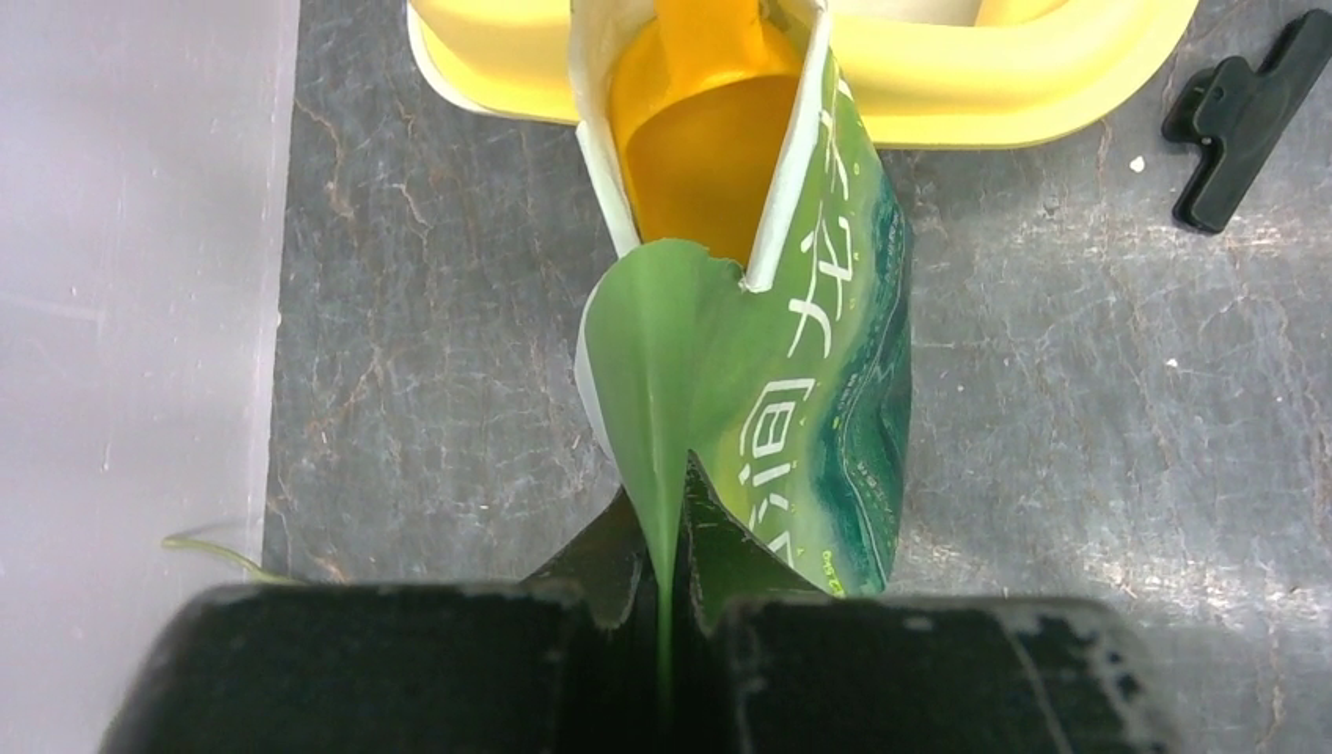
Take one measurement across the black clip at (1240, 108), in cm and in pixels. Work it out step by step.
Physical size ≈ 4.6 cm
Opposite edges: (1192, 78), (1281, 134)
Size in pixels = √((1281 − 1192)² + (134 − 78)²) = 105 px
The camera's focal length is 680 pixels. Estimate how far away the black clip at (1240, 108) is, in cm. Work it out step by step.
Depth = focal length × physical size / size in pixels = 680 × 4.6 / 105 = 29.8 cm
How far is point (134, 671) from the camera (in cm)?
46.0
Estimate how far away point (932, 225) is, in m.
0.36
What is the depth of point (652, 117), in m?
0.15
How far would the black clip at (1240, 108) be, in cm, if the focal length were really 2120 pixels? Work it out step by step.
Depth = focal length × physical size / size in pixels = 2120 × 4.6 / 105 = 92.9 cm
